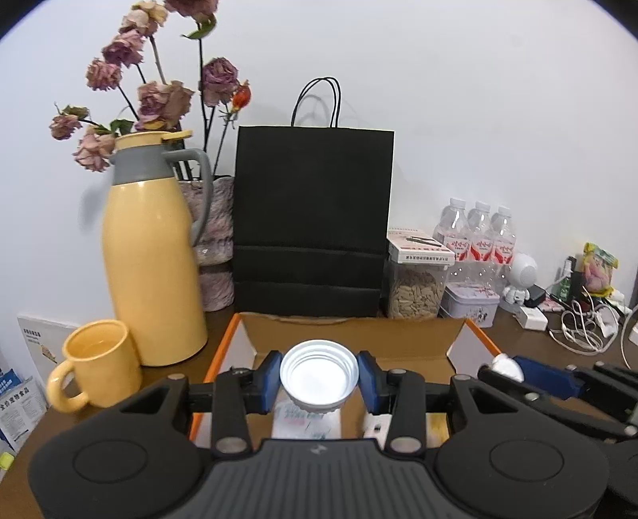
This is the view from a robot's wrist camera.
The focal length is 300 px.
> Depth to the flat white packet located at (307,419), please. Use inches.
Approximately 10.1in.
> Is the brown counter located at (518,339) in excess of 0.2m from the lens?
yes
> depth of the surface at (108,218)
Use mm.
Looks like 301mm.
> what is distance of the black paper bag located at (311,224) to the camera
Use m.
It's roughly 0.477m from the lens.
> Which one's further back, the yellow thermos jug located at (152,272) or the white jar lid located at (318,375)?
That would be the yellow thermos jug.
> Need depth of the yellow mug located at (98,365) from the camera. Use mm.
Maybe 262mm.
